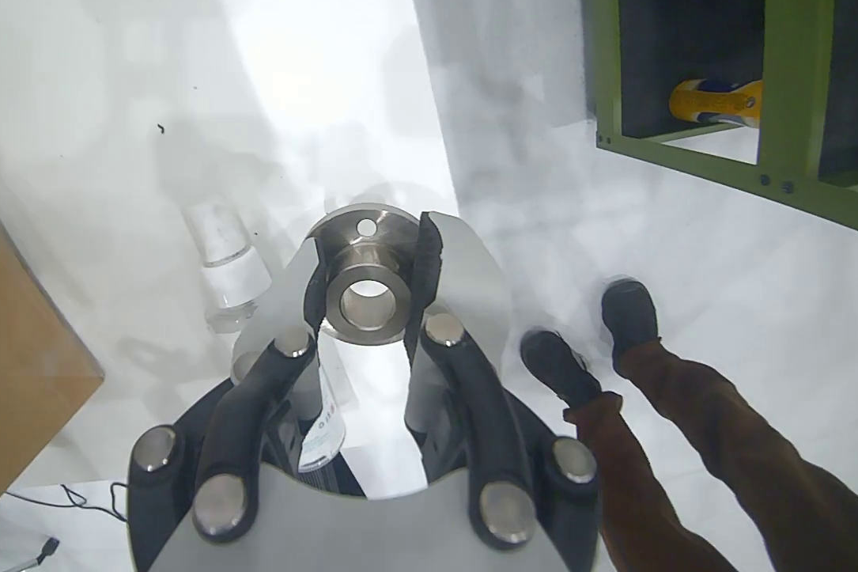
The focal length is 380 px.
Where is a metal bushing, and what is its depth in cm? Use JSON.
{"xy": [367, 243], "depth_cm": 13.1}
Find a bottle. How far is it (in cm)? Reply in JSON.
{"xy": [233, 271], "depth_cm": 16.4}
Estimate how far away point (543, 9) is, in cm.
64.2
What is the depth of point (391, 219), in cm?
12.8
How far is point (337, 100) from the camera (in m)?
0.153
